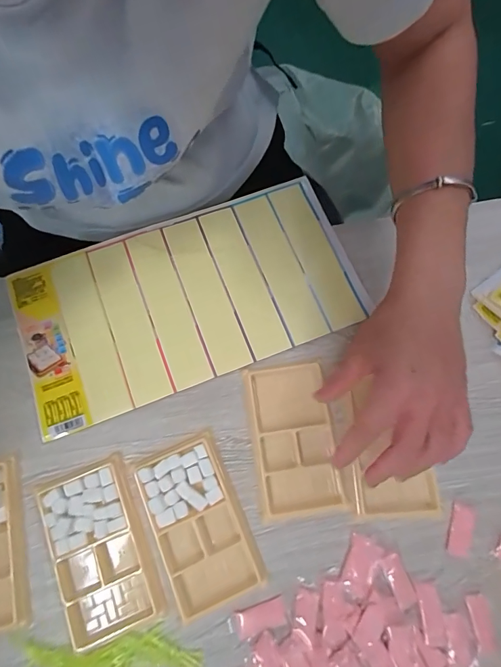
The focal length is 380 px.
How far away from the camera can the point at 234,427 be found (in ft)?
1.16

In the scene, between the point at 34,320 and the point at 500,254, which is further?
the point at 500,254

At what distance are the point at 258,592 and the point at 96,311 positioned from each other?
11.55 inches

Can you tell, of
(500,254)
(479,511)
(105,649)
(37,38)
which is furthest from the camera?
(500,254)

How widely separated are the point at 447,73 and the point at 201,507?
392 mm

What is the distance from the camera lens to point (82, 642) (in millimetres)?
304

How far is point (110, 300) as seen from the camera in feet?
1.25

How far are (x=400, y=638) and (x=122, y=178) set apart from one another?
0.41 m

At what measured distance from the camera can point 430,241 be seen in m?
0.27

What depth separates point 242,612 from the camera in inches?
12.49

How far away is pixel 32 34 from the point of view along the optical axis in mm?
199

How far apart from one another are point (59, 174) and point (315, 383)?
0.854 feet

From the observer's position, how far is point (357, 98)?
3.402ft

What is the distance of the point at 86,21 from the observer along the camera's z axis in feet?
0.65

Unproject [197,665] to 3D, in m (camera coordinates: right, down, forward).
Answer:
(-0.043, 0.267, 0.306)

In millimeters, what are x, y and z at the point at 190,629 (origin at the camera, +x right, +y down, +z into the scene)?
(-49, 243, 311)

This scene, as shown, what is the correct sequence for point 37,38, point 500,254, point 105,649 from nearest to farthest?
point 37,38
point 105,649
point 500,254

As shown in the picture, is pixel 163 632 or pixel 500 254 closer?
pixel 163 632

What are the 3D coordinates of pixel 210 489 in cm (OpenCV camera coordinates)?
(-3.4, 13.5, 32.9)

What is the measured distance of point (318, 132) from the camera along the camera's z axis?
99.3cm

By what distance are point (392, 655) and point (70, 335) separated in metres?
0.39

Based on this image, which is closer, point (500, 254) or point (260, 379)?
point (260, 379)

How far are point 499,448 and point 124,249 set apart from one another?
0.41 meters
